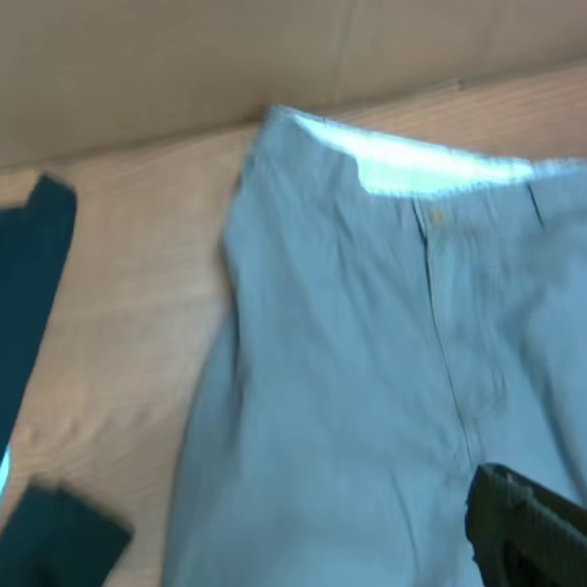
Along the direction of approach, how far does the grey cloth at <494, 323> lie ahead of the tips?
32.8 centimeters
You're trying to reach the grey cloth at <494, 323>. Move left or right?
Right
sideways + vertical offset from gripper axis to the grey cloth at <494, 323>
Right 23.8 centimeters and down 15.0 centimeters
